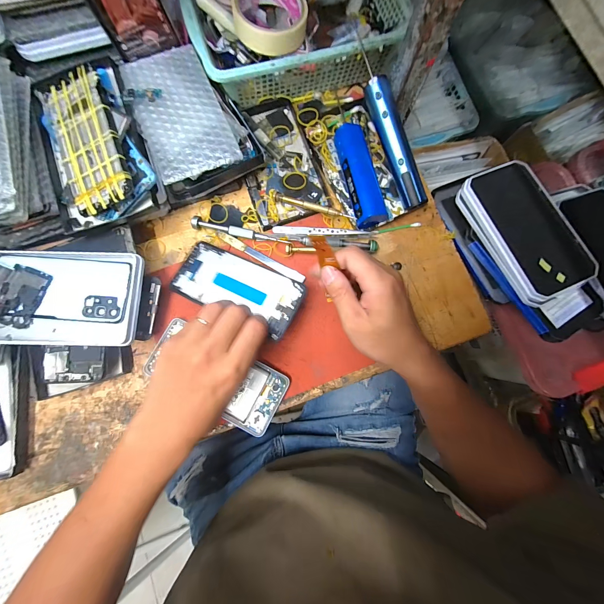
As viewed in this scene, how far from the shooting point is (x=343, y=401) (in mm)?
453

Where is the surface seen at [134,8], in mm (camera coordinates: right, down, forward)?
(-183, -321, 297)

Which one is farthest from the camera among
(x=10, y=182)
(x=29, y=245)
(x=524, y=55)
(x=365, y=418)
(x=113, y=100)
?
(x=524, y=55)

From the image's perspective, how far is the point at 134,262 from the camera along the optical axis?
299 mm

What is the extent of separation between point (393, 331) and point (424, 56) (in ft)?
0.924

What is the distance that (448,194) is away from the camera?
37.4 cm

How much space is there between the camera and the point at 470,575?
0.714 feet

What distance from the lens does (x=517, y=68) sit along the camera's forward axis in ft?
1.691

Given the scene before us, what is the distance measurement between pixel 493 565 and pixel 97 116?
0.554 meters

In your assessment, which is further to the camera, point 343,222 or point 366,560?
point 343,222

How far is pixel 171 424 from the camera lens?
0.231m

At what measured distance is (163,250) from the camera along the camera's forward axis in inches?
13.85

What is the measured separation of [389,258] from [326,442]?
0.303 metres

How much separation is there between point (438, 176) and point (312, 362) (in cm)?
39.2

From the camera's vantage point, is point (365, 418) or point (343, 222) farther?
point (365, 418)

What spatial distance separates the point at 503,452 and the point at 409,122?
0.535 meters

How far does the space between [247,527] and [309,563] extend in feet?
0.309

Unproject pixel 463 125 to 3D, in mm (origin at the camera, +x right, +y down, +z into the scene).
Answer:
(293, -322, 494)

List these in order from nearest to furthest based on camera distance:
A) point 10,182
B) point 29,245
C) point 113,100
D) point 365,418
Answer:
1. point 10,182
2. point 113,100
3. point 29,245
4. point 365,418

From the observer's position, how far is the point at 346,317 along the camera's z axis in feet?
0.855

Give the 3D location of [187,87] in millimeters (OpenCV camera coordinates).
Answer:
(-134, -251, 317)

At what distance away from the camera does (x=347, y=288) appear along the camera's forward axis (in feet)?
0.876
